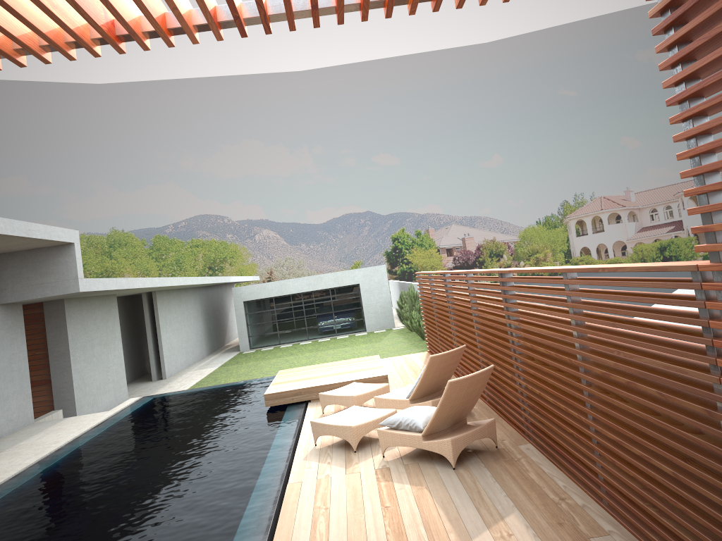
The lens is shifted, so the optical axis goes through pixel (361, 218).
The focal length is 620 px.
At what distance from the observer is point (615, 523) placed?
166 inches

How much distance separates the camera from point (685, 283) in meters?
2.96

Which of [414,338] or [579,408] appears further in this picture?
[414,338]

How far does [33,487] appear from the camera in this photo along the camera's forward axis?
7.41 m

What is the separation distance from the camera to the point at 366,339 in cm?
2425

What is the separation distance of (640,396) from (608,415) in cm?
69

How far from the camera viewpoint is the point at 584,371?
455cm

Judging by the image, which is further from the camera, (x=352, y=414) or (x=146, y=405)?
(x=146, y=405)

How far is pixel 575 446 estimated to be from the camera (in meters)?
4.86

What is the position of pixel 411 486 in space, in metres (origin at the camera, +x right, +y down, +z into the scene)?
(0.45, 2.37, 5.50)

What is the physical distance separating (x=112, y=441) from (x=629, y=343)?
8204mm

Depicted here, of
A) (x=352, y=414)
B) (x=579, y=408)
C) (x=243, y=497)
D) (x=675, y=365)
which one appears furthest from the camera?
(x=352, y=414)

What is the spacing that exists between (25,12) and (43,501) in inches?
246

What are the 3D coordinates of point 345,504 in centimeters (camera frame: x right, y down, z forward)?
(-13, 244, 531)

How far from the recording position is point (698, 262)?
2.97 m

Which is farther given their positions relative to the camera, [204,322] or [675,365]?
[204,322]

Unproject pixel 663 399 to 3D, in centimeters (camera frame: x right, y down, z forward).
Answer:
(171, 102, 351)

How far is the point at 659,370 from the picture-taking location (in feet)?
11.5

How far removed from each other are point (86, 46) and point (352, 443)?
17.5ft

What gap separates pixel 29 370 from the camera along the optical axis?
14.2 m

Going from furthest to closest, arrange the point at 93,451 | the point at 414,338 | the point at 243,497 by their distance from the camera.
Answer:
the point at 414,338 → the point at 93,451 → the point at 243,497

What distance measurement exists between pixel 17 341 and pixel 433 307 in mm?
7991

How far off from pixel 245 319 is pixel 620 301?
16.9 metres
